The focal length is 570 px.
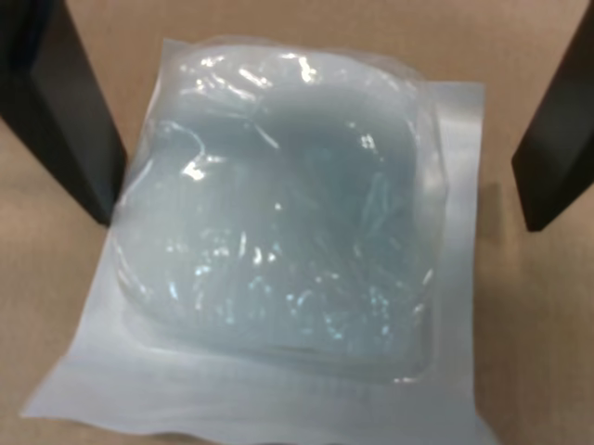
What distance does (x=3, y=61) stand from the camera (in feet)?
0.26

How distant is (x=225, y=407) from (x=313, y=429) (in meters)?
0.02

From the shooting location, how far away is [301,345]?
0.09 metres

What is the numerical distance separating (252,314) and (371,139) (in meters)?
0.04

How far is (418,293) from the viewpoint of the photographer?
0.317ft

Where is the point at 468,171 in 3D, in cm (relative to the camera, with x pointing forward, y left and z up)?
(12.3, -3.6, 1.1)

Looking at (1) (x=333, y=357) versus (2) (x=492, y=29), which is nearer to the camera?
(1) (x=333, y=357)

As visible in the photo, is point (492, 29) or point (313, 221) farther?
point (492, 29)

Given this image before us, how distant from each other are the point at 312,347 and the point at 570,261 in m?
0.06

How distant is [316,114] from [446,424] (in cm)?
5.9

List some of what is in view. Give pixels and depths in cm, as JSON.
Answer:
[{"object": "gauze packet", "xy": [279, 241], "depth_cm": 9.2}]

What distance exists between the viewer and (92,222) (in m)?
0.12

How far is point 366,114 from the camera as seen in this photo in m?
0.10

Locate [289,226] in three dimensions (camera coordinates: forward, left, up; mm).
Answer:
(93, 2, -1)

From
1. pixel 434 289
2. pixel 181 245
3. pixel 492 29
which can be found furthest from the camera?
pixel 492 29

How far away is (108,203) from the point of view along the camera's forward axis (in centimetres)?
11.1

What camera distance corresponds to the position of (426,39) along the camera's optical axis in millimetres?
141

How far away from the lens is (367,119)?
96 millimetres
